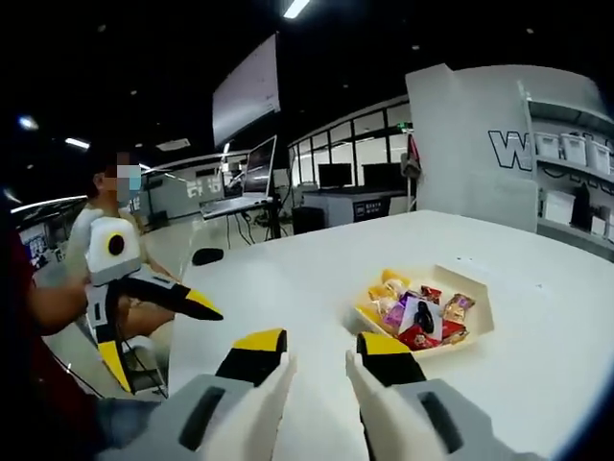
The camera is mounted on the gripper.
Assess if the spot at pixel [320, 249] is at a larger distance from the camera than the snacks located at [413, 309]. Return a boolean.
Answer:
true
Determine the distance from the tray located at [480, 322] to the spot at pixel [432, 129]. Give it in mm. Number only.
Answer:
2747
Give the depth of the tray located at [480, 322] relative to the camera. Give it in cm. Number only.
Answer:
19
